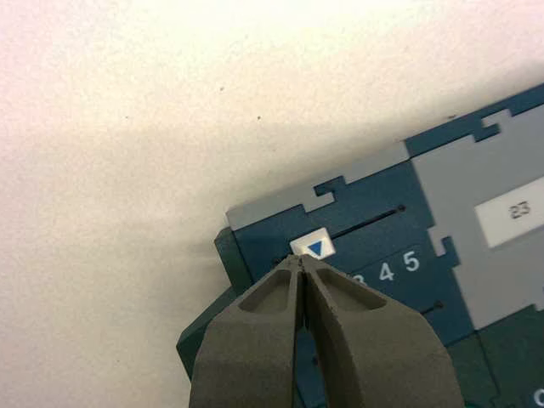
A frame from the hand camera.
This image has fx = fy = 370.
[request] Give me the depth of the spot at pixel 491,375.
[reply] ~19cm
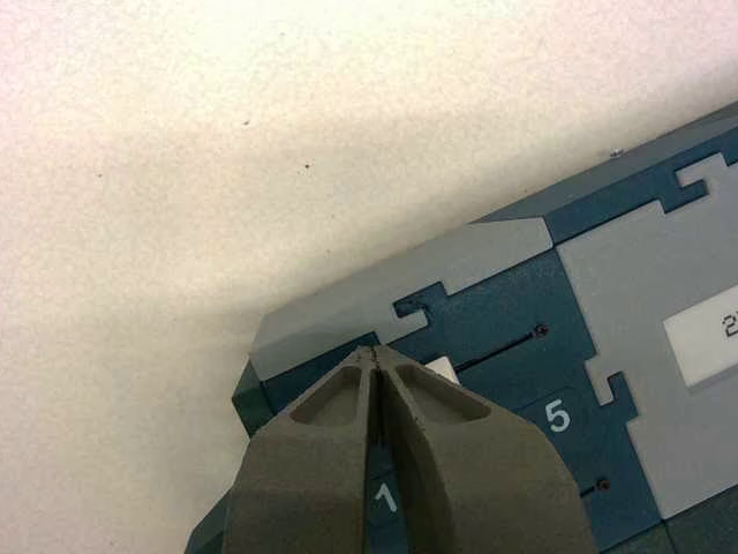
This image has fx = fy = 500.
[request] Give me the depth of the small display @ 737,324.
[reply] ~17cm
